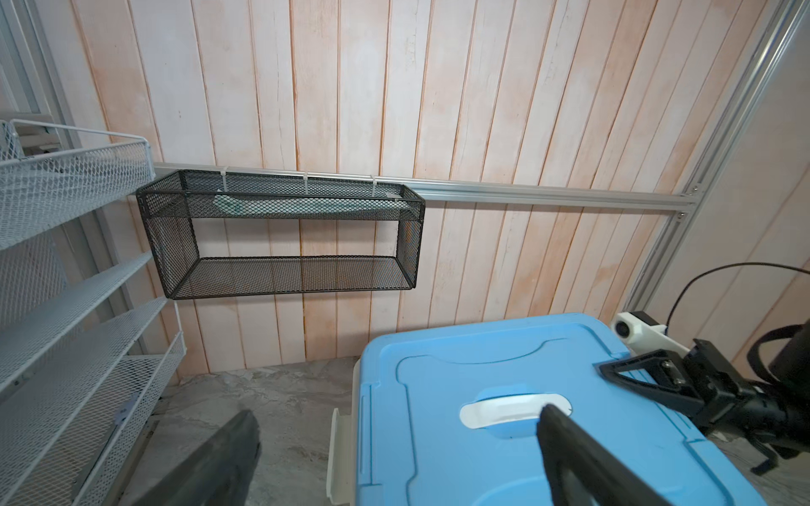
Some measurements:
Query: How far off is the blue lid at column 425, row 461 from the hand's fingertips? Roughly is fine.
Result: 21 cm.
